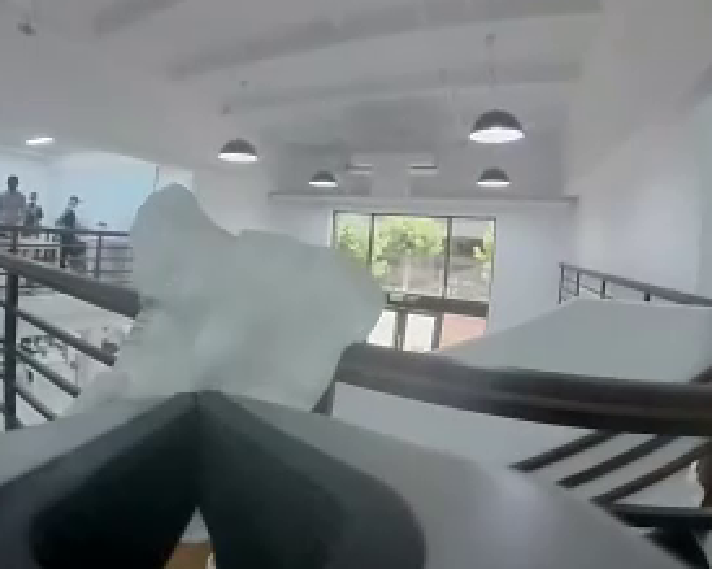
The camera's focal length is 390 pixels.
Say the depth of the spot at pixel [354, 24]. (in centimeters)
418.3
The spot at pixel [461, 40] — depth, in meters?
4.394
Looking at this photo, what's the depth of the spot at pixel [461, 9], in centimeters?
384.5
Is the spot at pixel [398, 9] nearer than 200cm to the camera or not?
no
